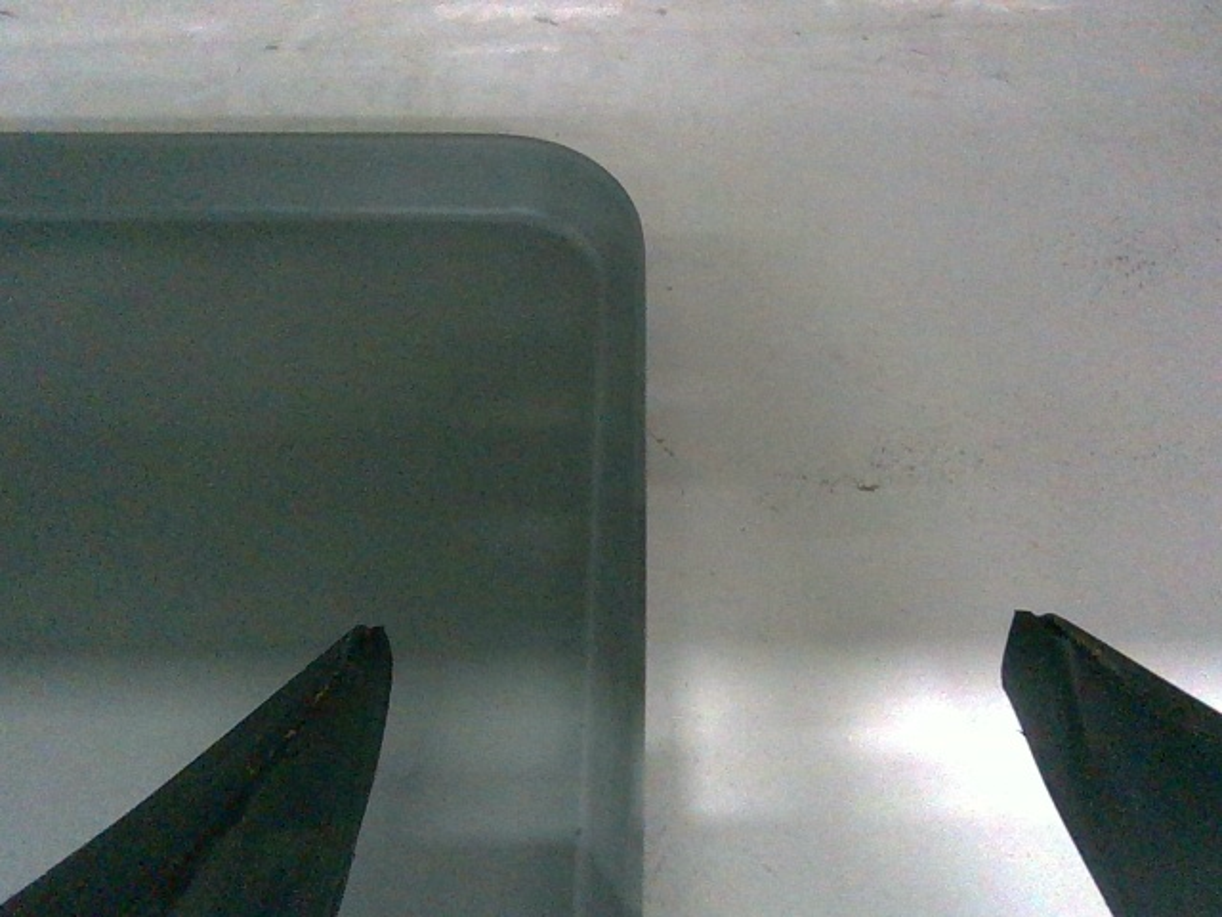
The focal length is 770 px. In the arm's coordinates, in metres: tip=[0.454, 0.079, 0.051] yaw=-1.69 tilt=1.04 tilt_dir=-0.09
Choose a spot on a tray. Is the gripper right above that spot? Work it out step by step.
Tray: pixel (325, 377)
Where the gripper would land: (688, 697)
Offset right in the image ≈ -0.073 m
Offset up in the image ≈ 0.066 m
Image right, in the arm's axes = (cos(yaw), sin(yaw)) = (cos(-1.69), sin(-1.69)) = (-0.119, -0.993)
Image up, in the arm's axes = (-sin(yaw), cos(yaw)) = (0.993, -0.119)
Move = offset right × image right + offset up × image up = -0.073 × (-0.119, -0.993) + 0.066 × (0.993, -0.119) = (0.074, 0.065) m
New position = tip + move = (0.454, 0.079) + (0.074, 0.065) = (0.528, 0.144) m
Distance to move = √(0.074² + 0.065²) = 0.098 m
Lined up (within 0.02 m)? 0.098 ≥ 0.02, so no
